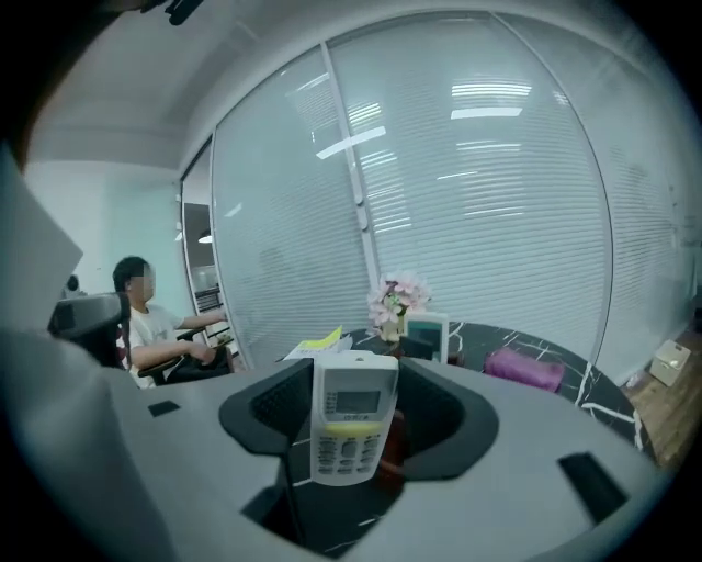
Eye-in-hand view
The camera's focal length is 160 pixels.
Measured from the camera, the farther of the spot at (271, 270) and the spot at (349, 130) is the spot at (271, 270).
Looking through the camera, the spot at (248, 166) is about 75.8 centimetres away.
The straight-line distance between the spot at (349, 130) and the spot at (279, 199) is 44.5 centimetres.
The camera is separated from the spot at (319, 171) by 62.8 centimetres.
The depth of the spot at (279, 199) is 71.9 centimetres.
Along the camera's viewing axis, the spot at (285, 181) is 69.1 centimetres out.
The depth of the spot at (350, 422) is 9.2 centimetres.
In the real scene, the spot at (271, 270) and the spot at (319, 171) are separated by 53.0 centimetres, point to point.
